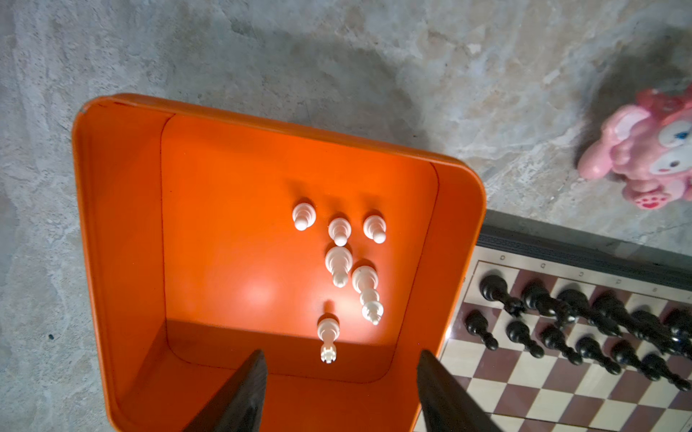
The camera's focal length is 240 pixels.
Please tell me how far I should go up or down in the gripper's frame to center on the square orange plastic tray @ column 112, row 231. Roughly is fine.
Up by 28 mm
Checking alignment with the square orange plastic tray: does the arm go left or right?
Left
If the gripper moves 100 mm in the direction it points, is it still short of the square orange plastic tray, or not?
No
